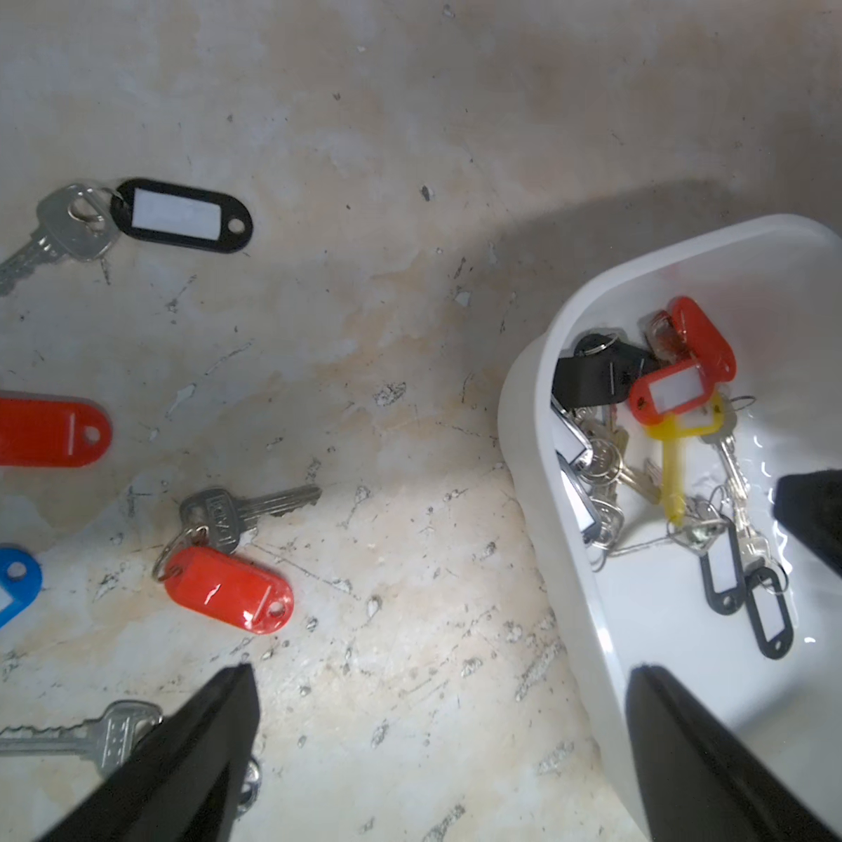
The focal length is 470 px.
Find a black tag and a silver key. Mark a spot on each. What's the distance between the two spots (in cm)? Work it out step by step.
Black tag: at (199, 217), depth ≈ 18.3 cm
Silver key: at (63, 238), depth ≈ 17.1 cm
Gap across the image ≈ 4.5 cm
Depth gap = 18.3 - 17.1 = 1.2 cm
Straight-line distance = sqrt(gap across the image^2 + depth gap^2) = sqrt(4.5^2 + 1.2^2) = 4.7 cm
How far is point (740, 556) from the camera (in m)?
0.241
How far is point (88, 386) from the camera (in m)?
0.172
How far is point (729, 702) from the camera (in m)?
0.239
